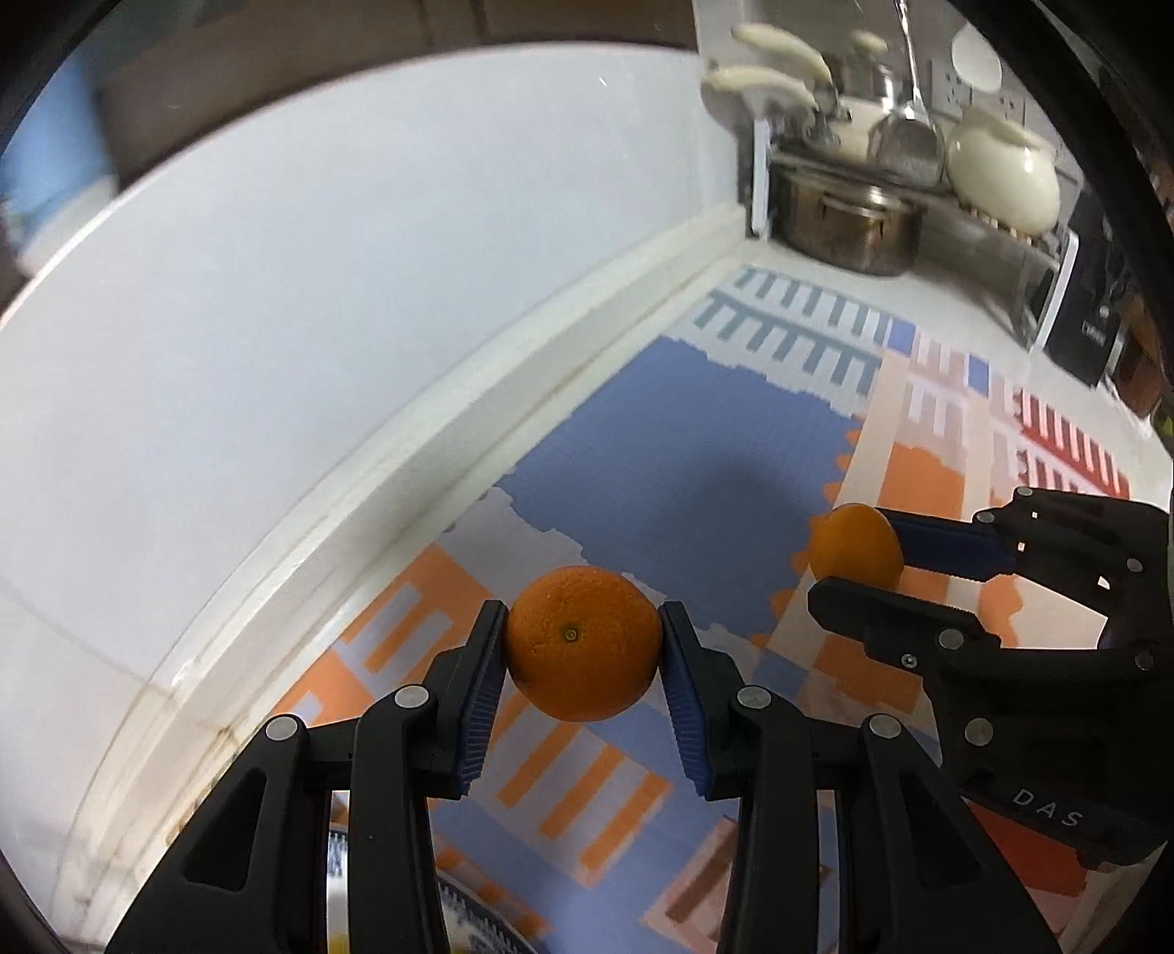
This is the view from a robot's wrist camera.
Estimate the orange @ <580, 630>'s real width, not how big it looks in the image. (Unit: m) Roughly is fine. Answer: approximately 0.04m
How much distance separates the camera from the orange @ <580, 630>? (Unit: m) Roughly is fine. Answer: approximately 0.10m
